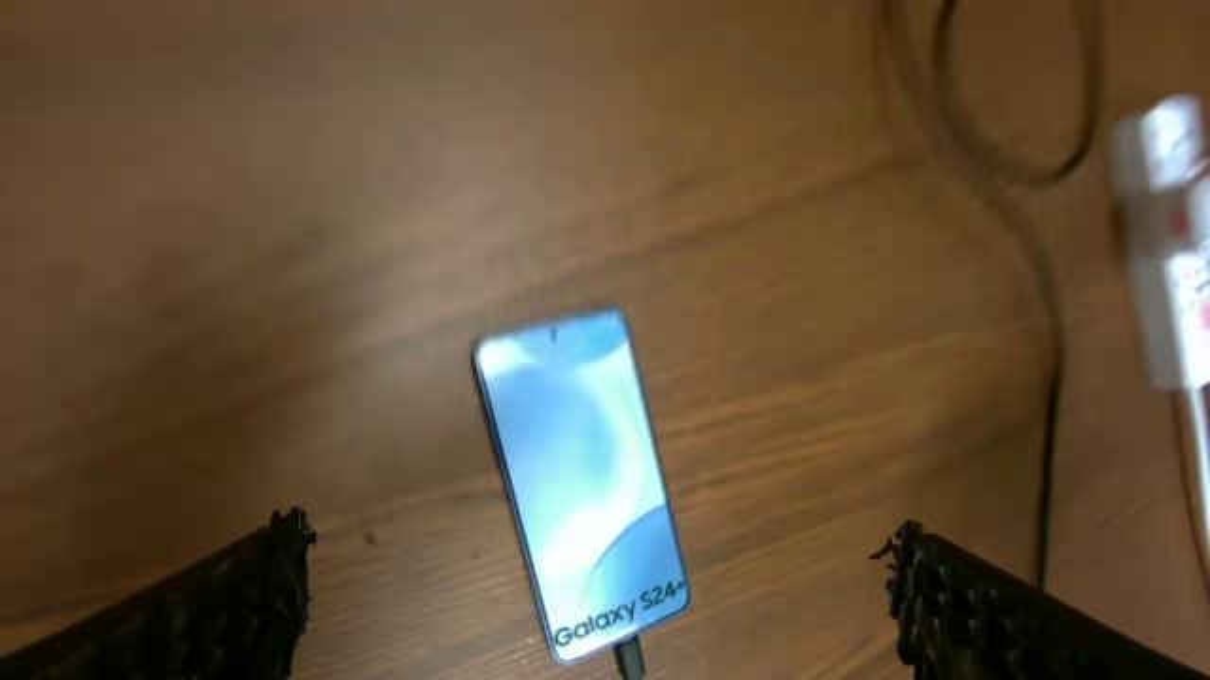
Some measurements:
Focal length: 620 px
Operator: open gripper how much for the phone at (560, 386)?
A. 10.6 centimeters
B. 7.4 centimeters
Robot: B. 7.4 centimeters
Operator: Give the true size of the phone at (560, 386) along its longest axis.
A. 29.8 centimeters
B. 15.9 centimeters
C. 104.3 centimeters
D. 55.8 centimeters
Robot: B. 15.9 centimeters
Operator: How far does the phone at (560, 386) lie from the point of view of this shot?
A. 50.3 centimeters
B. 28.8 centimeters
Robot: B. 28.8 centimeters
